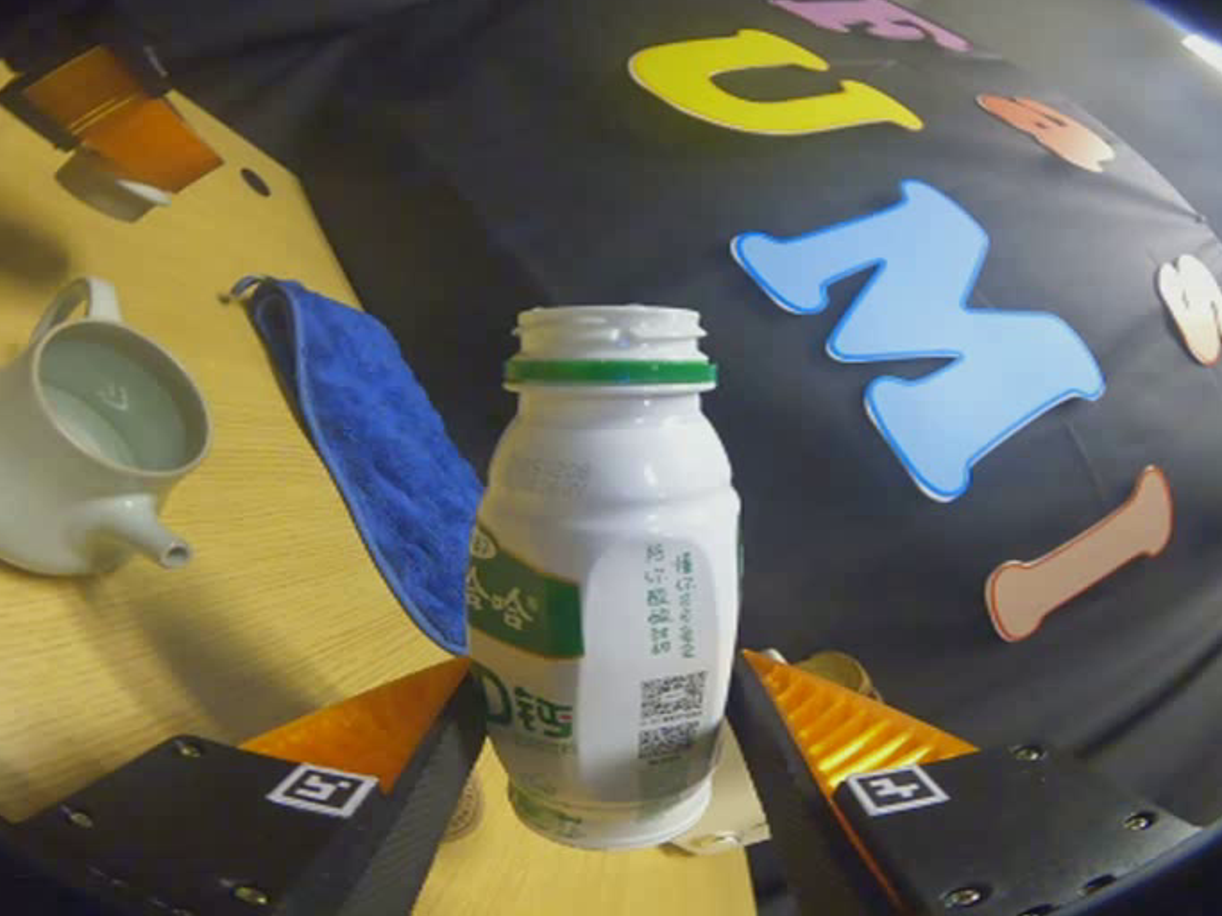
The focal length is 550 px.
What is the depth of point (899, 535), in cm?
45.0
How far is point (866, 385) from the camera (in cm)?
44.9
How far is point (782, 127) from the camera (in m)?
0.432
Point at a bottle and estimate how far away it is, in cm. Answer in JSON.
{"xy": [600, 580], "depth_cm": 9.5}
